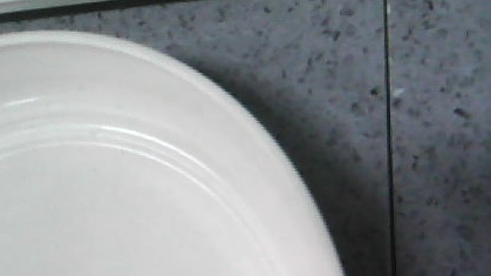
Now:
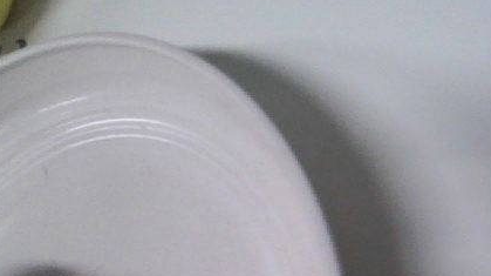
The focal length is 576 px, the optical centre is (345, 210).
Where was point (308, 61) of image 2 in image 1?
out of view
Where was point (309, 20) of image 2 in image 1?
out of view
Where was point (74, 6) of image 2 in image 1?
out of view
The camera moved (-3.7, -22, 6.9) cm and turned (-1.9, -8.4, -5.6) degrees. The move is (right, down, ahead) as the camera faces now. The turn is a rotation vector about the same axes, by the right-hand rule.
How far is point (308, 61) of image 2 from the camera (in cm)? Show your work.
Match in image 1: out of view, so can't triangulate
Depth ≈ 17.4 cm
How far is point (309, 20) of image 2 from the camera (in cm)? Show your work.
Match in image 1: out of view, so can't triangulate
Depth ≈ 17.7 cm
